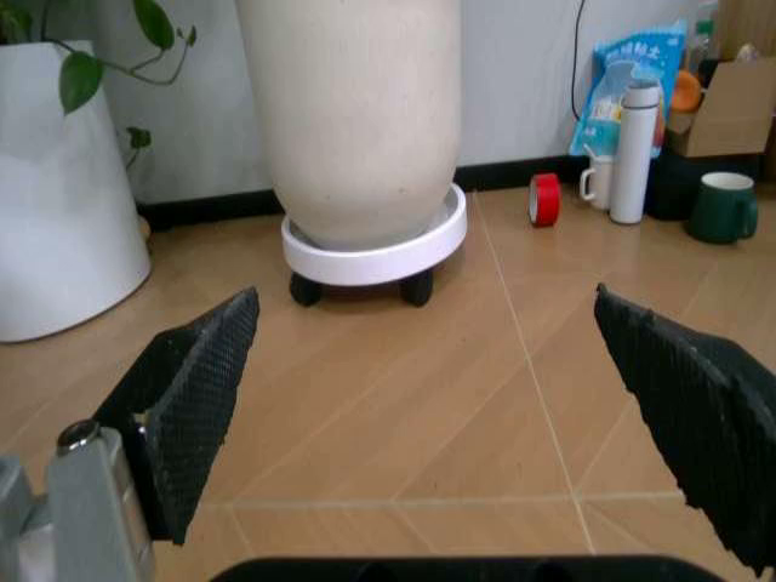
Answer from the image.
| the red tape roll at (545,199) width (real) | 6.9 cm |
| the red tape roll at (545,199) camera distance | 90.3 cm |
